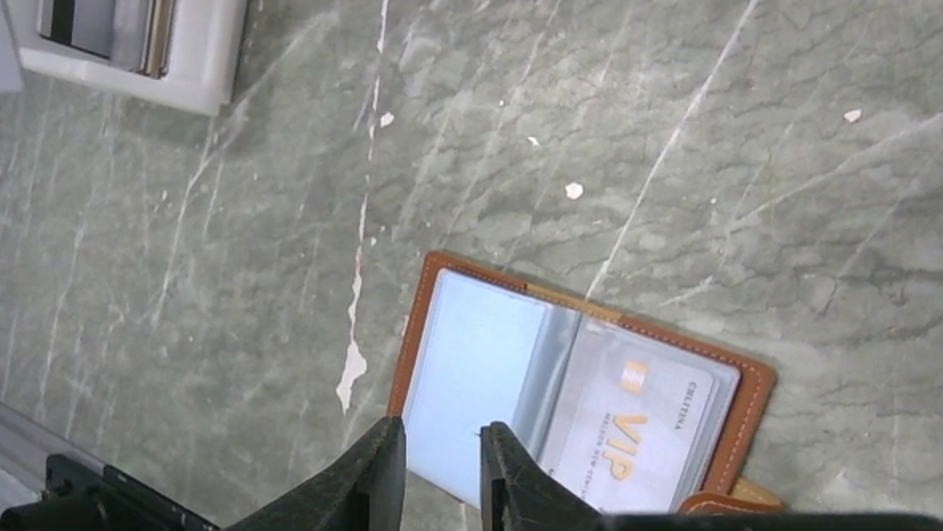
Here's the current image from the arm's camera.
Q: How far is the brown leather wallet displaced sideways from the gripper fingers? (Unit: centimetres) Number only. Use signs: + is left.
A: -9
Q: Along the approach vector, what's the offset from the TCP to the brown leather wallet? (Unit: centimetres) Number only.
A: 2
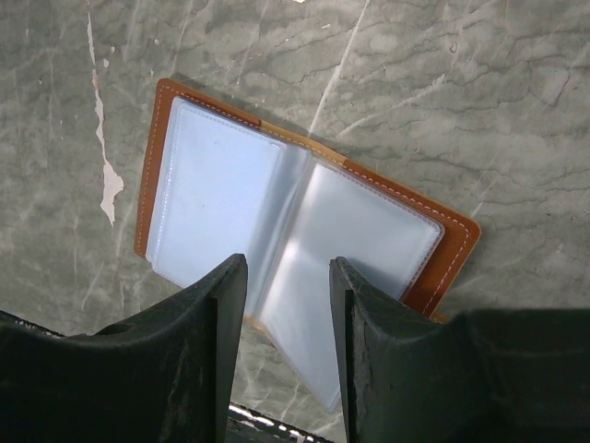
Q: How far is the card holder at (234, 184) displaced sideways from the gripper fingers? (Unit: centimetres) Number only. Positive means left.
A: 3
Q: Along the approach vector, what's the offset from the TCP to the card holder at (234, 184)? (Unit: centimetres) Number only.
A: 4
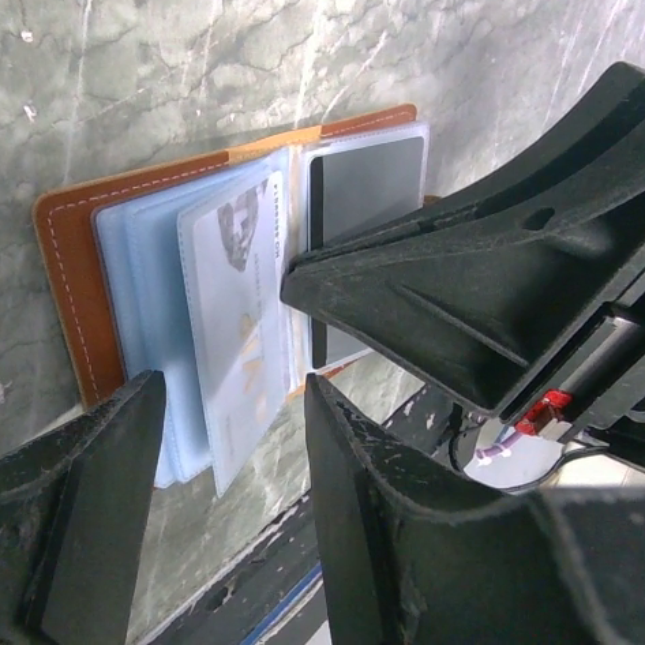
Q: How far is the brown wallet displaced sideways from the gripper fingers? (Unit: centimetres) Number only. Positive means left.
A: 5
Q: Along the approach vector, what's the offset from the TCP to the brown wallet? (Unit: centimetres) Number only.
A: 2
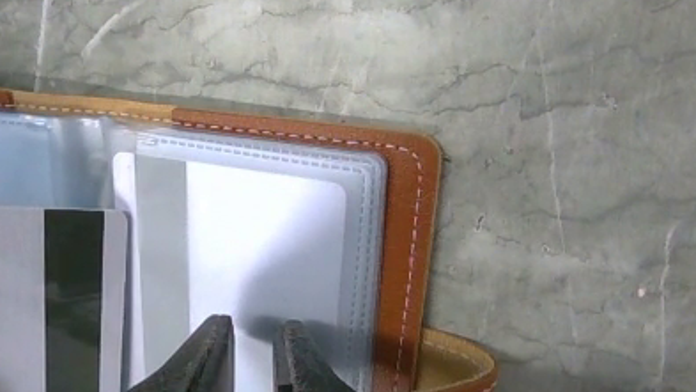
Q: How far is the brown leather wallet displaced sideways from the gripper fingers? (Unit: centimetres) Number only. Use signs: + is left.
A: -4
